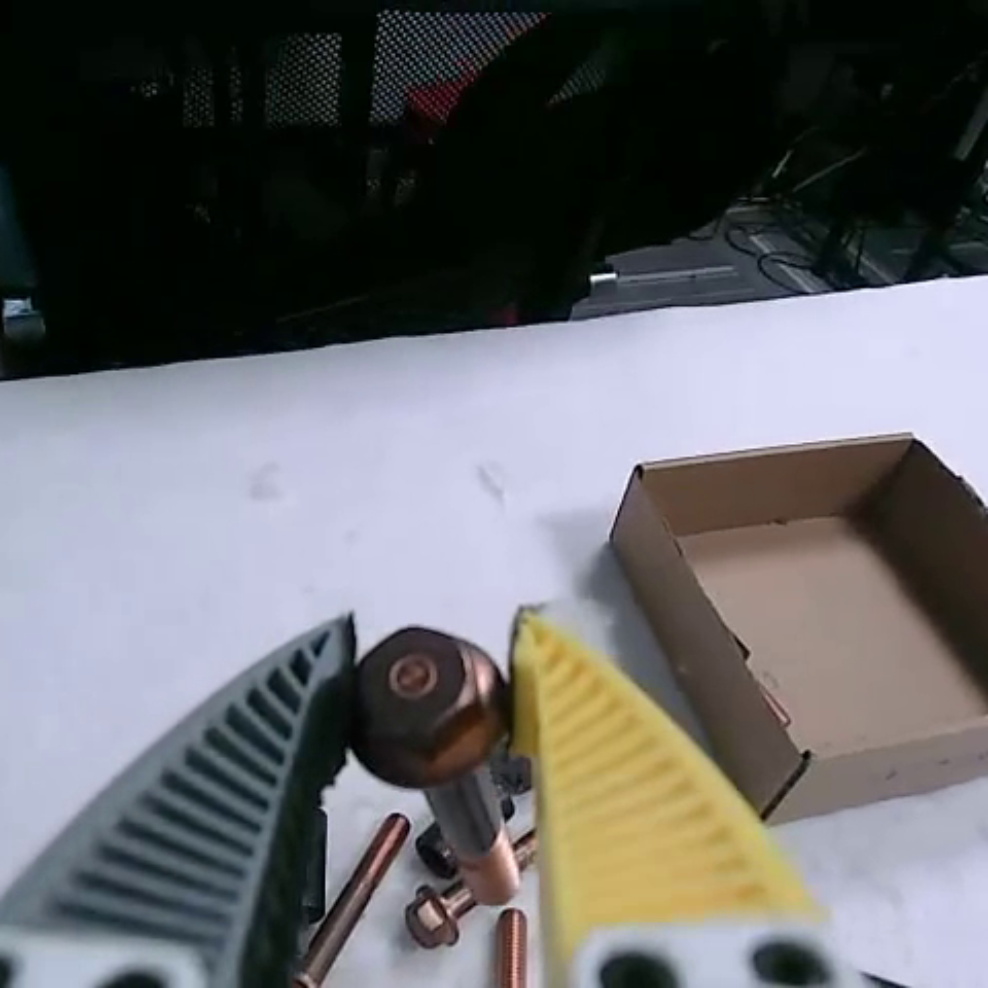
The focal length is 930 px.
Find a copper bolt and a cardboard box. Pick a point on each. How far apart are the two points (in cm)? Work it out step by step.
Copper bolt: pixel (387, 842), depth ≈ 31.6 cm
Cardboard box: pixel (863, 643), depth ≈ 41.3 cm
Difference across the image ≈ 21.1 cm
Depth difference = 41.3 - 31.6 = 9.7 cm
Straight-line distance = √(difference across the image² + depth difference²) = √(21.1² + 9.7²) = 23.2 cm
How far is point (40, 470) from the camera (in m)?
0.429
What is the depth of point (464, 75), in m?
0.608
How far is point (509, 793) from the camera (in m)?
0.340
